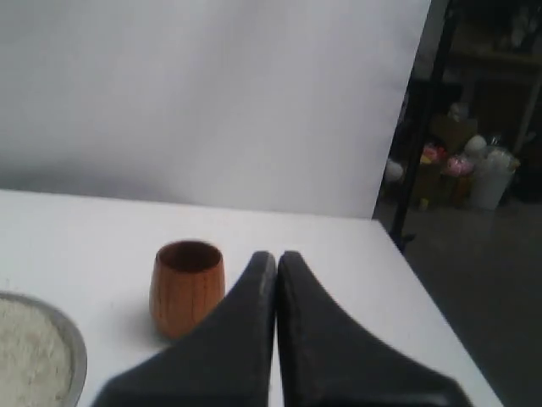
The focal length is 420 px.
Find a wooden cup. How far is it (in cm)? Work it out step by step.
Pixel: (187, 286)
Endpoints: (151, 289), (223, 289)
Apparent size = 223 - 151 = 72 px
Real size ≈ 7.1 cm
Depth = focal length * real size / apparent size = 420 * 7.1 / 72 = 41.4 cm
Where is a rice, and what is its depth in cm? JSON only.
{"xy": [35, 354], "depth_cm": 35.2}
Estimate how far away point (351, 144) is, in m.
0.723
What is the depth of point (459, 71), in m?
3.407
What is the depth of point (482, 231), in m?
2.934
